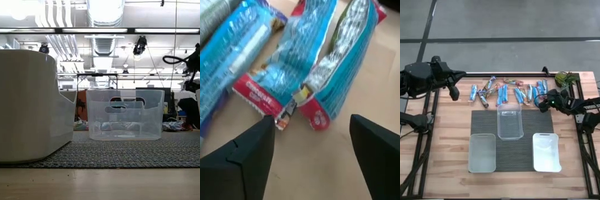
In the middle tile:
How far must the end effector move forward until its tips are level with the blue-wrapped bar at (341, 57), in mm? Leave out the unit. 27
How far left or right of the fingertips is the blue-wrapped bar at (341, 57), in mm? right 17
